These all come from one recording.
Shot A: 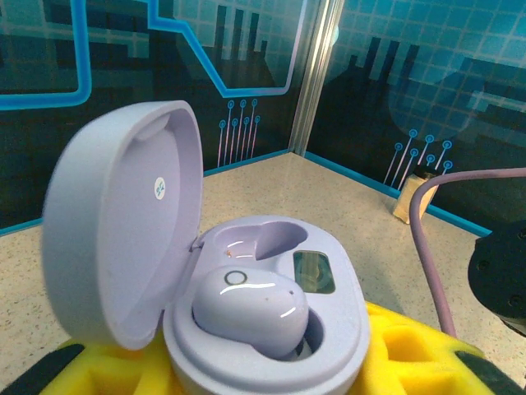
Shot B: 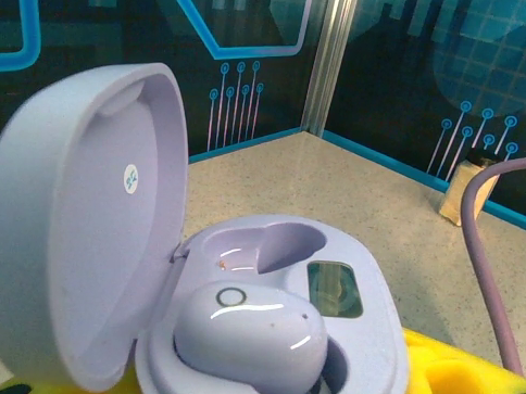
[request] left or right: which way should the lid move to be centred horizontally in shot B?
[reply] right
